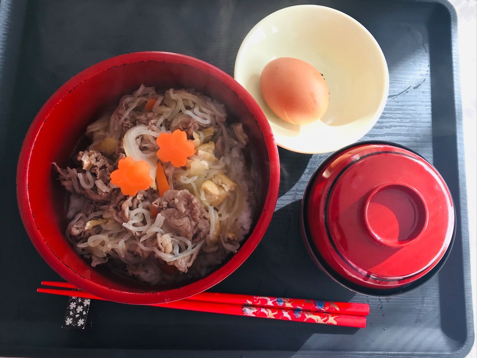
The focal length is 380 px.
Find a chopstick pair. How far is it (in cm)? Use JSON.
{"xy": [249, 305], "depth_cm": 25.4}
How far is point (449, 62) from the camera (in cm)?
30.1
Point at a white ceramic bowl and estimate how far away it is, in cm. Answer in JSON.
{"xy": [328, 57], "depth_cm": 29.7}
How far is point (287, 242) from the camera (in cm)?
26.5
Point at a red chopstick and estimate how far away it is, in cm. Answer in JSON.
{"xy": [265, 302], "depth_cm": 25.4}
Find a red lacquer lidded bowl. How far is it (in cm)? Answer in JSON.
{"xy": [378, 217], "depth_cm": 20.6}
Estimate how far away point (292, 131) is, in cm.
27.0
